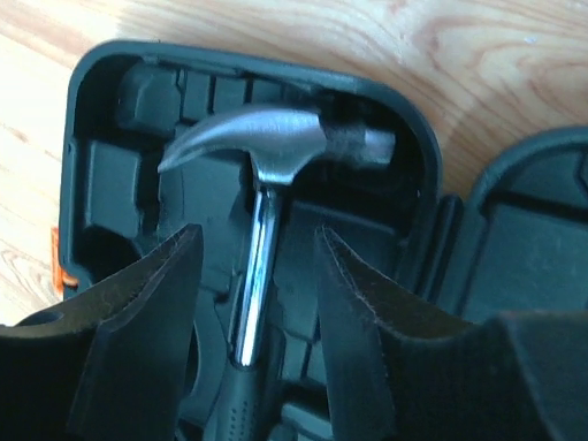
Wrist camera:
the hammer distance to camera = 14 cm
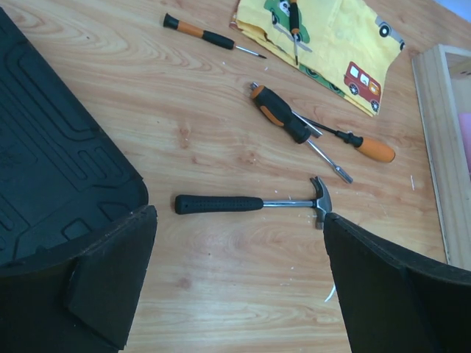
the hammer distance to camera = 32 cm
